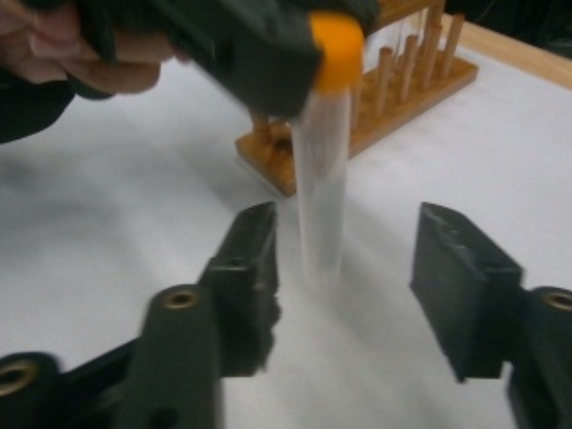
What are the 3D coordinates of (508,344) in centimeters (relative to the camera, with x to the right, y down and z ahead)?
(4.4, 2.5, 7.3)

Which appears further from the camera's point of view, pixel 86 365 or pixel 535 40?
pixel 535 40

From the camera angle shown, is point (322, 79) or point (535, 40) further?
point (535, 40)

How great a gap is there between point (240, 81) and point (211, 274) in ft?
0.15

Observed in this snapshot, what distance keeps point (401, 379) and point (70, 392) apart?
173 mm

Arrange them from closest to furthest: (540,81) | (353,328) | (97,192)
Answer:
(353,328)
(97,192)
(540,81)

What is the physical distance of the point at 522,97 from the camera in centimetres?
35.0

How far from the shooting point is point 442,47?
0.42 metres

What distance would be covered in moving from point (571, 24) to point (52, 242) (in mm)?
2193

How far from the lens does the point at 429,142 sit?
0.32 m

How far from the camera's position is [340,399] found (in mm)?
194

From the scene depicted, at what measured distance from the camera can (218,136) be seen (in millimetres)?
343

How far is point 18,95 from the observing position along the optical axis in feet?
0.76

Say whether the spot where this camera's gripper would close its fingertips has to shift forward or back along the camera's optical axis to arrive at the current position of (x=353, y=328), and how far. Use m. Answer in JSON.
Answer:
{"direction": "forward", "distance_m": 0.107}

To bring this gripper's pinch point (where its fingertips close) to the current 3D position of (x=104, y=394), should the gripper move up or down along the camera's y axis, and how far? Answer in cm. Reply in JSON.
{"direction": "down", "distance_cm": 2.4}

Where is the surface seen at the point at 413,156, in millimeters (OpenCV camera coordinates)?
(103, -47, 308)

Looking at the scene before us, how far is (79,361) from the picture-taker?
0.22m

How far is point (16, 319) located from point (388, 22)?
324 millimetres

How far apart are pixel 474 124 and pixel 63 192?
0.34 m

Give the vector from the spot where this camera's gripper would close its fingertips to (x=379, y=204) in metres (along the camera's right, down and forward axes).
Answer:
(0.052, -0.014, 0.165)

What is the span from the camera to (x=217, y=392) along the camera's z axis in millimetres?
54

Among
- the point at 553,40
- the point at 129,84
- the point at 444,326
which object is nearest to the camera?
the point at 444,326

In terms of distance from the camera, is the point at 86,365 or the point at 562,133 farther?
the point at 562,133

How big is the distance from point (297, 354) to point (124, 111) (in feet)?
0.96

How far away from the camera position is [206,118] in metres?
0.36

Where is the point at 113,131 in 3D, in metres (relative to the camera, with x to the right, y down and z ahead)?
(-0.156, -0.076, 0.361)

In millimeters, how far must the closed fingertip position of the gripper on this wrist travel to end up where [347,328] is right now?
123
